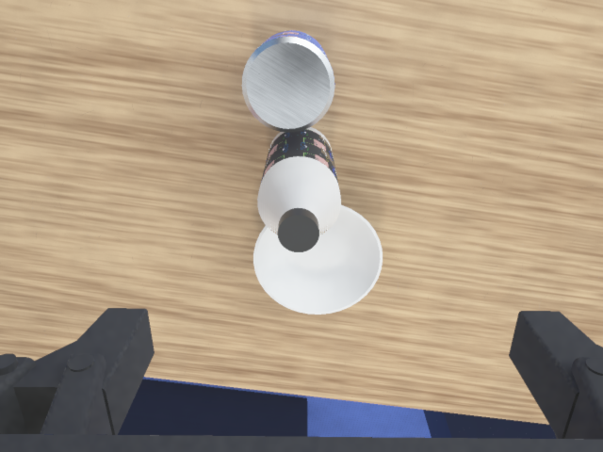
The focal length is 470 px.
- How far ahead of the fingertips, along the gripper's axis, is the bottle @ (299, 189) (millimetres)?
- Around 244 mm to go.
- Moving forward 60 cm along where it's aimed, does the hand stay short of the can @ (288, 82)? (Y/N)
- N
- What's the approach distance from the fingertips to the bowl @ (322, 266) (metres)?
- Approximately 0.397 m.
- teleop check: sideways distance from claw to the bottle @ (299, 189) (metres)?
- For the bottle @ (299, 189): 0.011 m left.
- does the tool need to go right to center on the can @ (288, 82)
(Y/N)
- N
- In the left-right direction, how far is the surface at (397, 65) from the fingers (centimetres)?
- I'd say 8.4 cm right.
